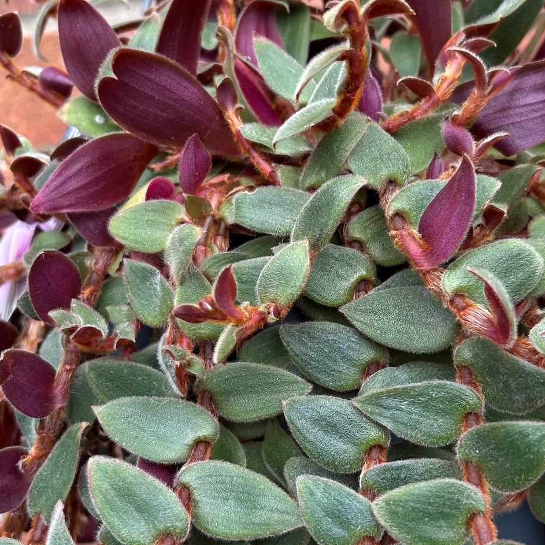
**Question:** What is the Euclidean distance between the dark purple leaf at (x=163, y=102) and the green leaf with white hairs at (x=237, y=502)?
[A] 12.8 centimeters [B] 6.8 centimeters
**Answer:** A

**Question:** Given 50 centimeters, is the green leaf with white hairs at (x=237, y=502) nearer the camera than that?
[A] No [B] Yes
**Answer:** B

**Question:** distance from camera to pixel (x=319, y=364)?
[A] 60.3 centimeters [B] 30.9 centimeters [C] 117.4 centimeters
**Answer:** B

